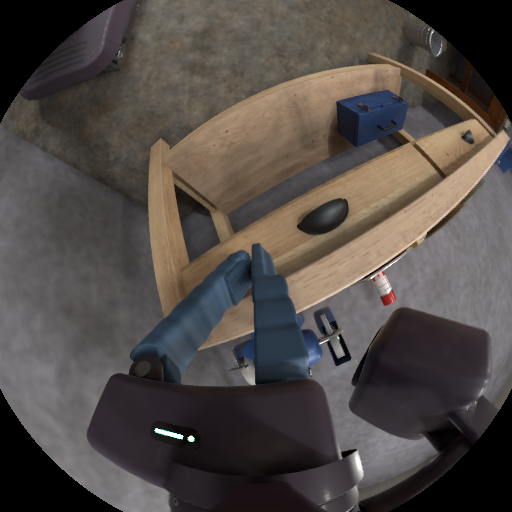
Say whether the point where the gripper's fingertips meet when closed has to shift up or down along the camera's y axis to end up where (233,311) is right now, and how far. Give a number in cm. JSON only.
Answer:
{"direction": "down", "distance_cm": 7.6}

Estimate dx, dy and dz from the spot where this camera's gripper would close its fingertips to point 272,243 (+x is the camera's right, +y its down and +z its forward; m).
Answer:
(0.031, -0.025, 0.106)

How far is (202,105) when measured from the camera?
55.3 centimetres

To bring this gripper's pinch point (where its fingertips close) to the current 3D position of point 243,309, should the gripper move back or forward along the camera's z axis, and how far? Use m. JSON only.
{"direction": "forward", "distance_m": 0.039}

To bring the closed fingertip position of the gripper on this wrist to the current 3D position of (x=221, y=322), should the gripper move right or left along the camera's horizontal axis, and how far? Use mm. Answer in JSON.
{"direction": "left", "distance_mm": 49}

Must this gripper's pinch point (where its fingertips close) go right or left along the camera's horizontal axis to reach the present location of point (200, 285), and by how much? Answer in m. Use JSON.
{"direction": "left", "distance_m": 0.041}

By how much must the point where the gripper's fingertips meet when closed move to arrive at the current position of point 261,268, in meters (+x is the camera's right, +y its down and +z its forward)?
(0.007, 0.006, -0.061)

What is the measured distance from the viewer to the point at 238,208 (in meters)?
1.04

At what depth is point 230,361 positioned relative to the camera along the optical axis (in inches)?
33.14

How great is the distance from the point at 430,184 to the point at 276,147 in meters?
0.65

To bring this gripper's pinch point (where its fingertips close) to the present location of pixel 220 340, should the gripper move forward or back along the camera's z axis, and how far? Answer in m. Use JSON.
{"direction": "forward", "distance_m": 0.041}

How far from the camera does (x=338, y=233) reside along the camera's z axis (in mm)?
262

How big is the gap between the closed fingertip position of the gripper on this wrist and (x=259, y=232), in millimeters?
129

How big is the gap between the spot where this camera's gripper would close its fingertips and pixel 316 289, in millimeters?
88

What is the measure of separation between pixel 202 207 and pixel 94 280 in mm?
866

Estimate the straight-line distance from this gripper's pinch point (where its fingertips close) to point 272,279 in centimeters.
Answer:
8.2

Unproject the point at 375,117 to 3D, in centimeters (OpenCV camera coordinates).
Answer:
(52.6, -60.9, 45.9)

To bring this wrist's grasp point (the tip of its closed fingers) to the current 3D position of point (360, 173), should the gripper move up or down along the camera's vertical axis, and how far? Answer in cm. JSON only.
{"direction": "up", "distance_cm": 16.2}

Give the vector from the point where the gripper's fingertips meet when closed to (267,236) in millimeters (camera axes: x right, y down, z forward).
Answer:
(23, -38, 113)

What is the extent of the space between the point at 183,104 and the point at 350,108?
719mm
